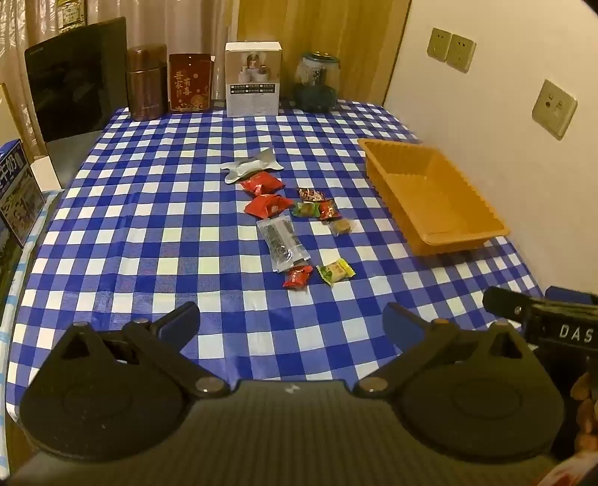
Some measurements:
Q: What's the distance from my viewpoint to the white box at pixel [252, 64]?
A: 56.0 centimeters
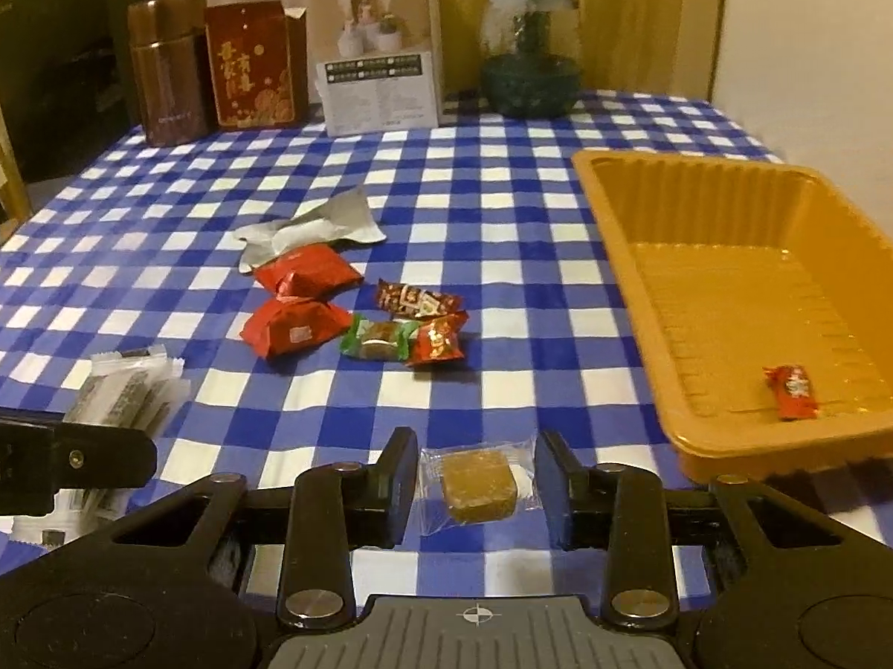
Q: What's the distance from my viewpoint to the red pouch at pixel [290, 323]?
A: 31.2 centimeters
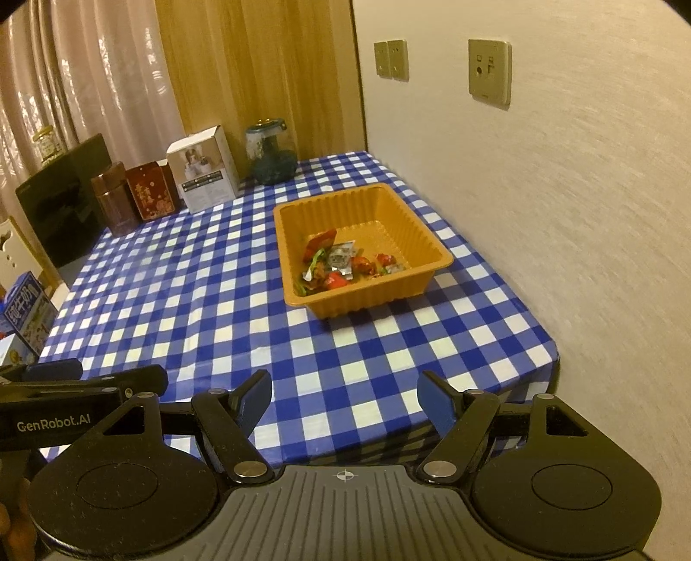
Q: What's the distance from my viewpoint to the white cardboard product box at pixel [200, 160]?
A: 67.0 centimeters
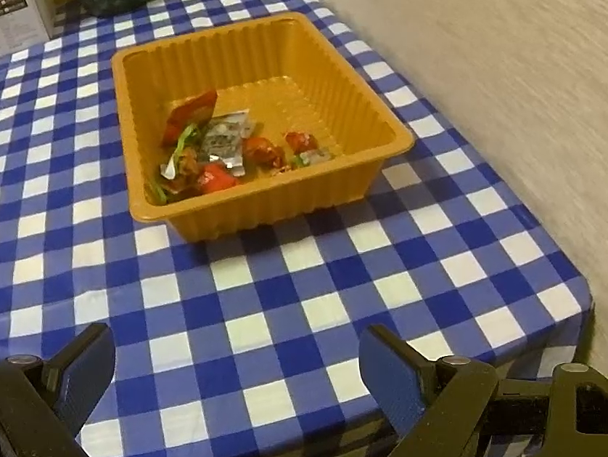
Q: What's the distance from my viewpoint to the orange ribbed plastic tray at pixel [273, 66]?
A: 59.2 centimeters
